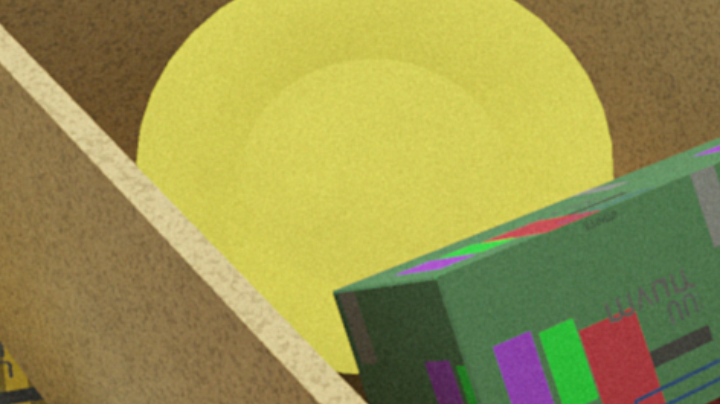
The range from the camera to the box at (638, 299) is 52.7 centimeters.
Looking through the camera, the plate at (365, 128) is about 70.8 centimeters away.
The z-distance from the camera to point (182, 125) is 69.7 centimeters.
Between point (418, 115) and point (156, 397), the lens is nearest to point (156, 397).
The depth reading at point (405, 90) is 71.7 centimeters.
